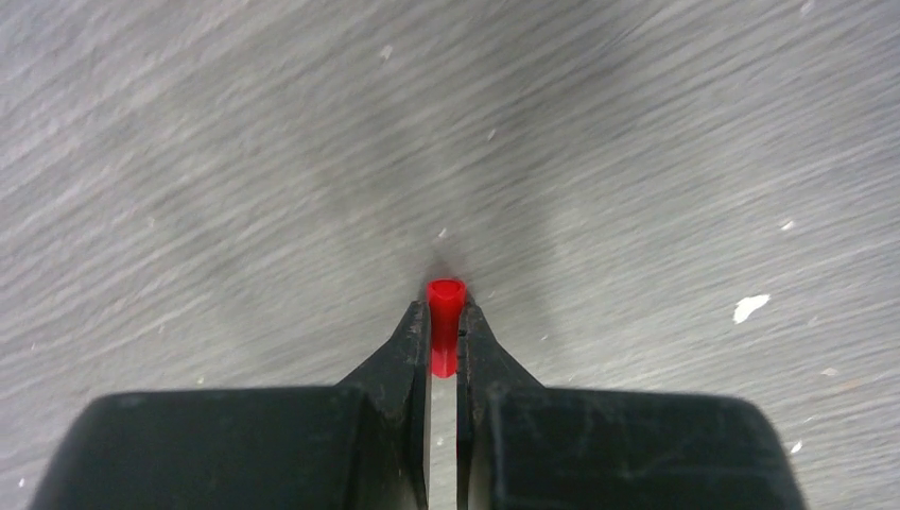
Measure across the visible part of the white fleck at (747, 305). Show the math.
Physical size ≈ 1.1 cm
Opposite edges: (732, 318), (762, 294)
Apparent size = √((762 - 732)² + (318 - 294)²) = 38 px
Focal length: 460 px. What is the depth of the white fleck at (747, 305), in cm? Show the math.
Depth = focal length × physical size / apparent size = 460 × 1.1 / 38 = 13.3 cm
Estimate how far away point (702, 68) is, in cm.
11.5
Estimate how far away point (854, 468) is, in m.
0.161
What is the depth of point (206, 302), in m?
0.161
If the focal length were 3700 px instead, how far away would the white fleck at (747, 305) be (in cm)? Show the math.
Depth = focal length × physical size / apparent size = 3700 × 1.1 / 38 = 107.1 cm
